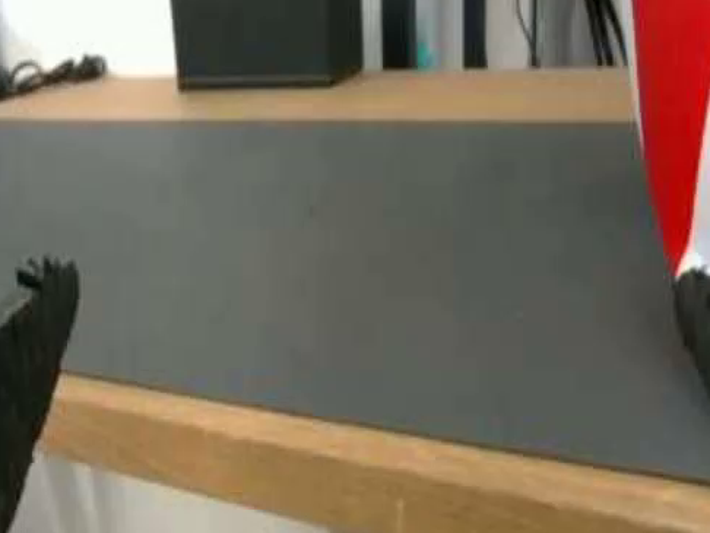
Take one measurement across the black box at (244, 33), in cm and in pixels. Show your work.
Real size ≈ 22.5 cm
Opposite edges: (175, 39), (362, 23)
Size in pixels = √((362 - 175)² + (39 - 23)²) = 188 px
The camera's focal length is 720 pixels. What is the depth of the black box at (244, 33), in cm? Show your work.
Depth = focal length · real size / size in pixels = 720 · 22.5 / 188 = 86.2 cm
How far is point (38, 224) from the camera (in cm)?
47.9
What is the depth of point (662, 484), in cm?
21.6
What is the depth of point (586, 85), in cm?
72.4
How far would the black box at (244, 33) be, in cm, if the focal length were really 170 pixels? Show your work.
Depth = focal length · real size / size in pixels = 170 · 22.5 / 188 = 20.3 cm
